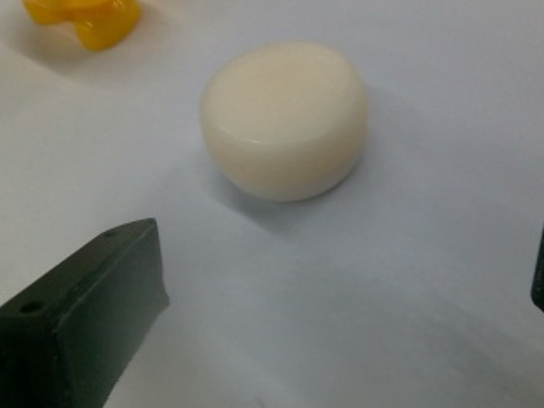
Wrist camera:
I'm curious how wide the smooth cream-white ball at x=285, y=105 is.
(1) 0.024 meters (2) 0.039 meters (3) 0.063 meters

(3)

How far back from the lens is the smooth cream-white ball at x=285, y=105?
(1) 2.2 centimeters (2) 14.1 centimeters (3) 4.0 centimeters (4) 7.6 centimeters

(2)

